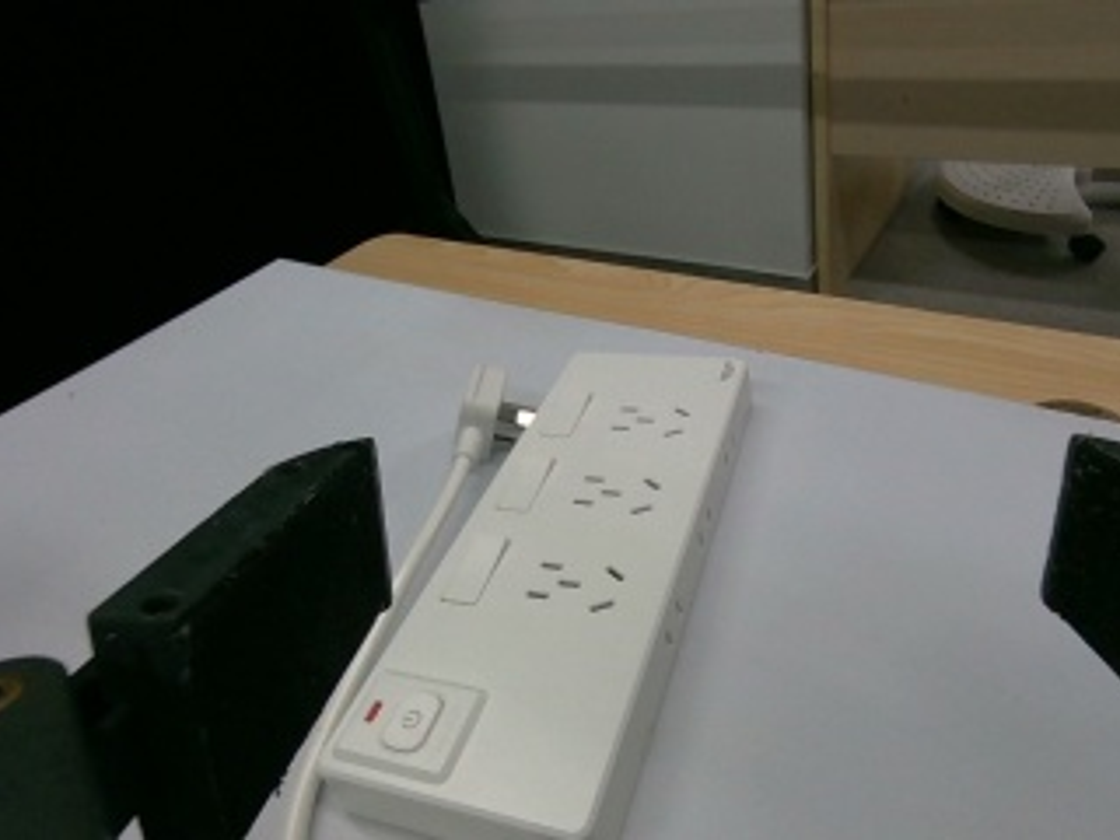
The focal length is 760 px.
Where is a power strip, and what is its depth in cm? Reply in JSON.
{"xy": [488, 743], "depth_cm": 21.2}
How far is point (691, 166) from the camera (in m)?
1.502
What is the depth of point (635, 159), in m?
1.539
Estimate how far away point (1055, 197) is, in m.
1.646
